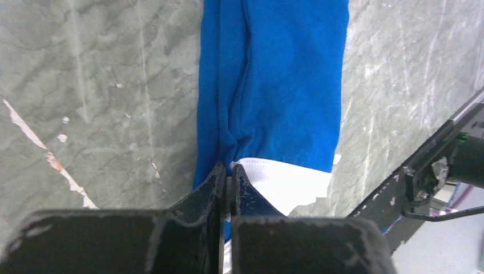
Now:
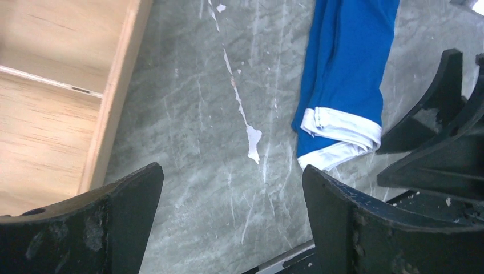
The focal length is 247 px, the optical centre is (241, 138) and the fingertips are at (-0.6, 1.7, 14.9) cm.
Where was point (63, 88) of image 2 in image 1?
out of view
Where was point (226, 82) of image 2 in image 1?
[37, 167]
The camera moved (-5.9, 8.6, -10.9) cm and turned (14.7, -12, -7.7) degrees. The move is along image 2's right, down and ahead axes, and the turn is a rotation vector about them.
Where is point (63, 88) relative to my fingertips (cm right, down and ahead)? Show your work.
Same point in image 1: out of view, so can't triangulate
Depth by eye ≈ 19.3 cm
Right of the camera ≈ -14.1 cm
Down from the camera ≈ -3.9 cm
From the fingertips = (right, down, depth) - fingertips = (-14.1, -3.9, 19.3) - (-0.6, 1.7, 14.9) = (-13.5, -5.6, 4.4) cm
Would closing now pinch that exact spot? no
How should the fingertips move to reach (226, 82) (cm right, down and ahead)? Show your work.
Same point in image 1: (37, 167)
Lens distortion: small
With the camera's turn undone = (37, 167) rotated by (-14.7, 12, 7.7) degrees = (99, 203)
Parallax in x = 99 - 226 = -127 px
Pixels from centre = 99 - 241 = -142 px
Depth = (focal length × move right - pixels from centre × move ahead) / parallax = (247 × (-5.9) - (-142) × (-10.9)) / (-127) = (-1457.3 - 1547.8) / (-127) = -3005.1 / (-127) = 23.7 cm
Right of the camera = (x - centre x) × depth / focal length = (226 - 241) × 23.7 / 247 = -1.4 cm
Down from the camera = (y - centre y) × depth / focal length = (82 - 138) × 23.7 / 247 = -5.4 cm
From the fingertips = (right, down, depth) - fingertips = (-1.4, -5.4, 23.7) - (-0.6, 1.7, 14.9) = (-0.8, -7.1, 8.8) cm
Would closing now pinch that exact spot? no
